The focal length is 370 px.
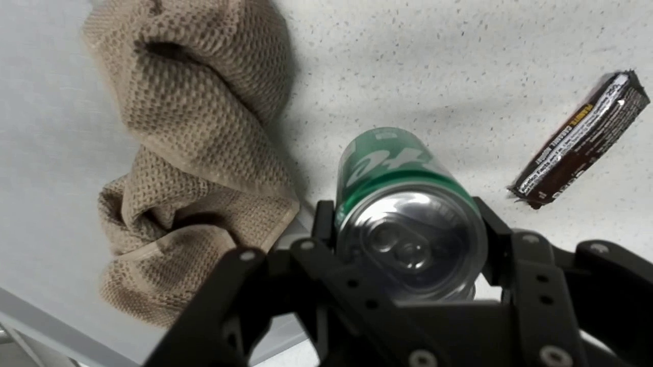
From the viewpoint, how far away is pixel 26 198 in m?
0.305

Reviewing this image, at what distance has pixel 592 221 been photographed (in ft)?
1.220

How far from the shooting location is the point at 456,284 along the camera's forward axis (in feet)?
0.477

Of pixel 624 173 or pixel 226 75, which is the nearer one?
pixel 226 75

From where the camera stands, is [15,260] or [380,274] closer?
[380,274]

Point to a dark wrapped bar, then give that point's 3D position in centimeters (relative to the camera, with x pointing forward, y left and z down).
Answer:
(579,143), at (29.7, -19.9, -2.9)

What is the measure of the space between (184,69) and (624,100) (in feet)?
1.020

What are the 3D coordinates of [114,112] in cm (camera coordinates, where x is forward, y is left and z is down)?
(27.5, 15.9, -4.9)

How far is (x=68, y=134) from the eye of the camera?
0.921 feet

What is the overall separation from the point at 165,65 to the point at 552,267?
8.00 inches

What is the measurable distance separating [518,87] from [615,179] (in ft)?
0.486

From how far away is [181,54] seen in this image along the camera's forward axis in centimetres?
21.3

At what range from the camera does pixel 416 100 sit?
0.292m

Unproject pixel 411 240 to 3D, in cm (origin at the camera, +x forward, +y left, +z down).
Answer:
(14.2, -3.1, 2.3)

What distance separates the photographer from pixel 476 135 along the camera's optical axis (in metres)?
0.312

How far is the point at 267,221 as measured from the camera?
0.299 meters

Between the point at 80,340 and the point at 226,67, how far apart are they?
0.352 metres

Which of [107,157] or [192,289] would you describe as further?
[192,289]
